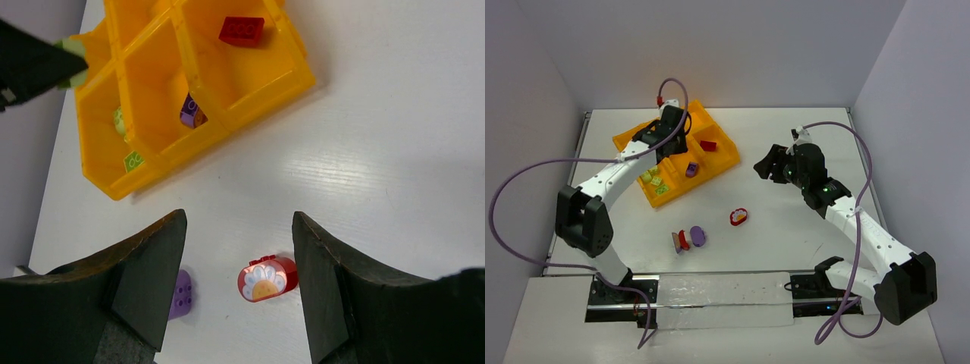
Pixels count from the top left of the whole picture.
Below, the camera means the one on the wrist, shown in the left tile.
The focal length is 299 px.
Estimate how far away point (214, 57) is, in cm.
39.5
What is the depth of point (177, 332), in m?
0.414
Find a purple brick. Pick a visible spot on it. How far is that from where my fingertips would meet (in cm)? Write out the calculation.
Where the fingertips would meet: pixel (237, 217), depth ≈ 14.9 cm
Purple brick: pixel (179, 293), depth ≈ 39.1 cm
Ahead = object depth − fingertip depth = 39.1 − 14.9 = 24.2 cm
Right of the fingertips ≈ -8.5 cm
Down from the fingertips ≈ 13.1 cm
Total distance = √(ahead² + right² + down²) = √(24.2² + (-8.5)² + 13.1²) = 28.8 cm
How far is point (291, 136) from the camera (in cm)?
35.8
